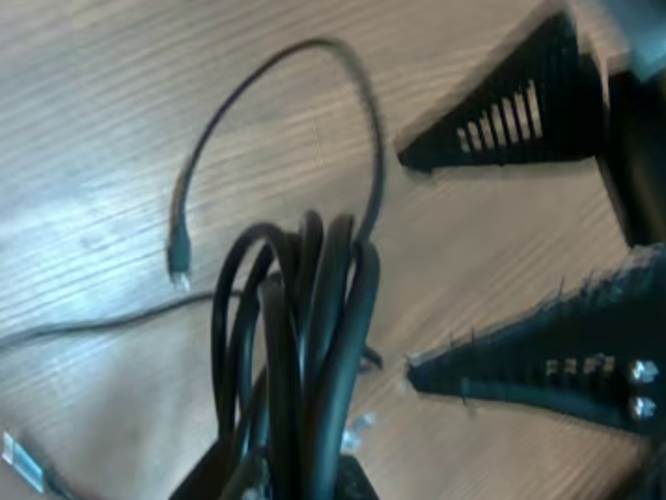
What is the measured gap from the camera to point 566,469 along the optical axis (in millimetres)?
468

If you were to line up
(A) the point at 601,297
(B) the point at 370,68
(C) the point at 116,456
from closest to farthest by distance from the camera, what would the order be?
(A) the point at 601,297
(C) the point at 116,456
(B) the point at 370,68

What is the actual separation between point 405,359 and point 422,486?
8.6 centimetres

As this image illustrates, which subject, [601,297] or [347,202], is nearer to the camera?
[601,297]

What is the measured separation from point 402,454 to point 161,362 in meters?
0.173

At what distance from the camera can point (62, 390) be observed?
12.73 inches

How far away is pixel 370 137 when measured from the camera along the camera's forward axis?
0.448 meters

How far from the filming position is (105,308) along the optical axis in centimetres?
34.2

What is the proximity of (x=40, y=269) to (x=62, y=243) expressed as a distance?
0.019 meters

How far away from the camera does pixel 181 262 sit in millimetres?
367

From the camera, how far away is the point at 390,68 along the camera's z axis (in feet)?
1.540

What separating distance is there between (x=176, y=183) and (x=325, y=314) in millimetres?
298

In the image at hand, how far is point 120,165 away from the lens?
362mm

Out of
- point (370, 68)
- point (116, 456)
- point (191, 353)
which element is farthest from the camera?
point (370, 68)

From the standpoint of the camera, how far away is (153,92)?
0.381 metres

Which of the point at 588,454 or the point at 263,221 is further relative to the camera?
the point at 588,454

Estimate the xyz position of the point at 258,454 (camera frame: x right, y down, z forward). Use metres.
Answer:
(-0.011, 0.030, 0.087)

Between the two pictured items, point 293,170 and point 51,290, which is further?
point 293,170

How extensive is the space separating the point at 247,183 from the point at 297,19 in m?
0.134

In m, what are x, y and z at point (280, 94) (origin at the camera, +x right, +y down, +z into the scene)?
(-0.037, -0.108, 0.422)

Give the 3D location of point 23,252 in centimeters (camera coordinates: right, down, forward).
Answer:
(-17.1, 0.2, 32.9)

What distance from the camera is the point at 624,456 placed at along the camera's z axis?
1.627ft

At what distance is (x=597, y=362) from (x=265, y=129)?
29.1 centimetres
